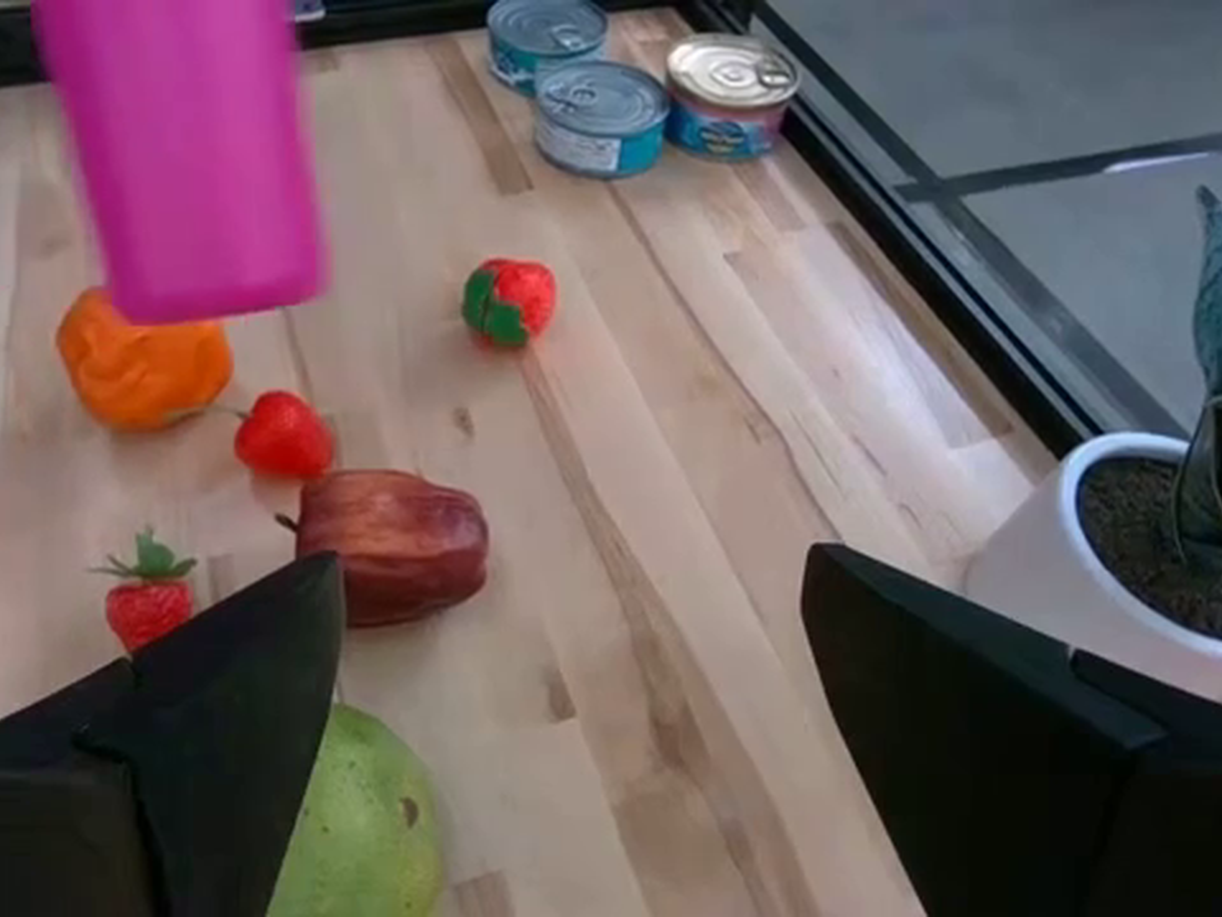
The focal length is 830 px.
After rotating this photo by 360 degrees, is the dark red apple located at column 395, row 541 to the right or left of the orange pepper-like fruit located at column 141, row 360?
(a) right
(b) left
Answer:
(a)
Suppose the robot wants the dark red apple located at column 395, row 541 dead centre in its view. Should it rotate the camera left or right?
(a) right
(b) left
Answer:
(b)
